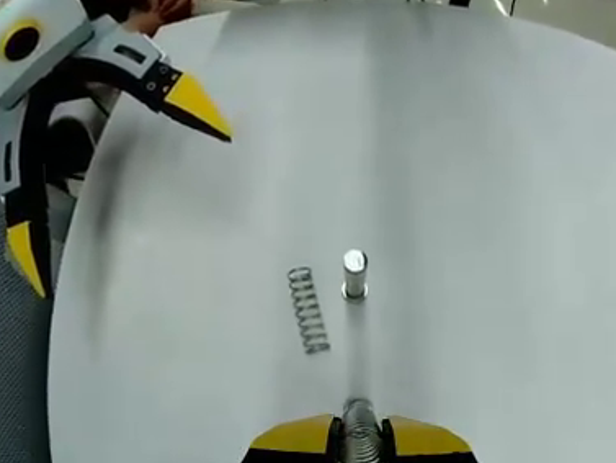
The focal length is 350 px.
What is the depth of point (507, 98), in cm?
28.1
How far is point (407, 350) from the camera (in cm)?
21.1
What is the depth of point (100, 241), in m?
0.232
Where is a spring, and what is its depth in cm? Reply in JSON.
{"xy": [299, 278], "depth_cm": 22.3}
